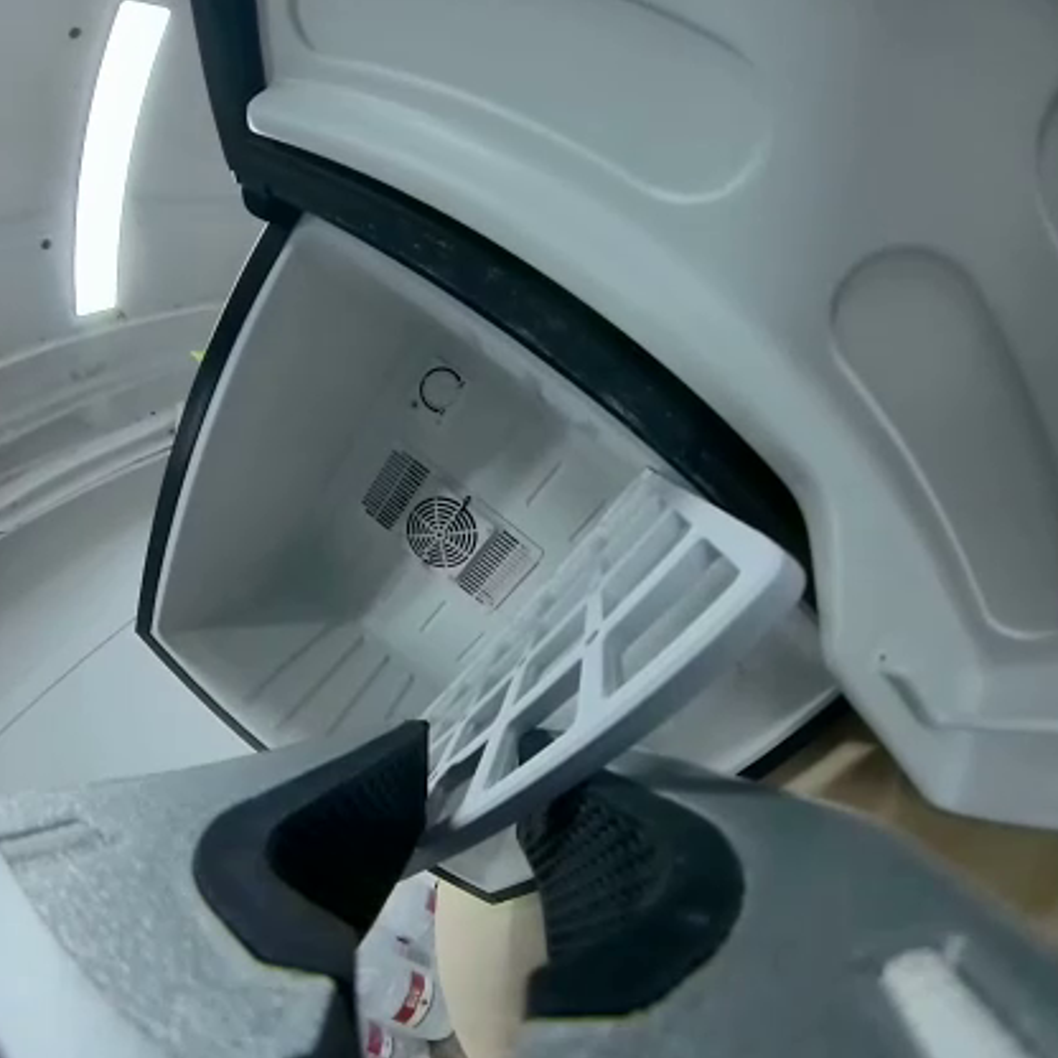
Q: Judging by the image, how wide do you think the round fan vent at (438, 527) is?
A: 8.2 cm
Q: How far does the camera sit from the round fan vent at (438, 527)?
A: 41.5 cm
